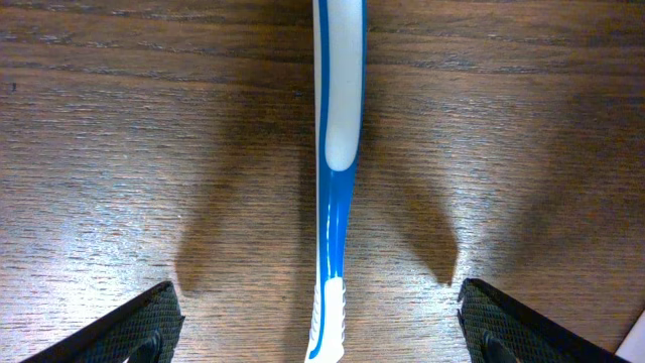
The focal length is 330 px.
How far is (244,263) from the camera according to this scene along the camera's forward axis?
96 mm

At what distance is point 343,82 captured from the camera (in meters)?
0.063

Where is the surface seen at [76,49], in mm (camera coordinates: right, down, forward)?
(-54, -29, 70)

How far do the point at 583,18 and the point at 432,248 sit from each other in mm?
65

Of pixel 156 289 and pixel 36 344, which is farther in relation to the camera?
pixel 36 344

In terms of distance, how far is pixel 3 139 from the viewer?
0.078m

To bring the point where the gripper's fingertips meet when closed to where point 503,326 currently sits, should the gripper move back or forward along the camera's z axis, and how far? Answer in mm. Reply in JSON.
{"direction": "back", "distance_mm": 21}

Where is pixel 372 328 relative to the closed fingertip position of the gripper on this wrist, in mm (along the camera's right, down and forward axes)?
(17, 15, 14)

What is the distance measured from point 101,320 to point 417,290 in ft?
0.276

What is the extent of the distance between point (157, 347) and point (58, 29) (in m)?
0.077

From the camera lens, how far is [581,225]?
9.4cm

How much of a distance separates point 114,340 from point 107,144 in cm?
4.5

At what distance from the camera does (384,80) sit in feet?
0.247

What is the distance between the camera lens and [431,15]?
0.229ft

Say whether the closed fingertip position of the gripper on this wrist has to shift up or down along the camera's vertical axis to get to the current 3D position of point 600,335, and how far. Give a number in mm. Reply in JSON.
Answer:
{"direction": "down", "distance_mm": 20}

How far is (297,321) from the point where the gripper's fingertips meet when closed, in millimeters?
18

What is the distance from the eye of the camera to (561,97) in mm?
78

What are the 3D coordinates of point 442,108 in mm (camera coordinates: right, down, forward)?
(28, -18, 78)

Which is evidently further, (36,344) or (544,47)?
(36,344)

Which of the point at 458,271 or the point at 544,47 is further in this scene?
the point at 458,271

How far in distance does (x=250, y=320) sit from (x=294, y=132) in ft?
0.211

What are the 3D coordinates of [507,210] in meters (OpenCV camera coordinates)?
(0.051, 0.008, 0.091)

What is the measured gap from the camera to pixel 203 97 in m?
0.075

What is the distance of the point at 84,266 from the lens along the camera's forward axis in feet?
0.310

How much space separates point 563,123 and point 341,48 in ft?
0.200
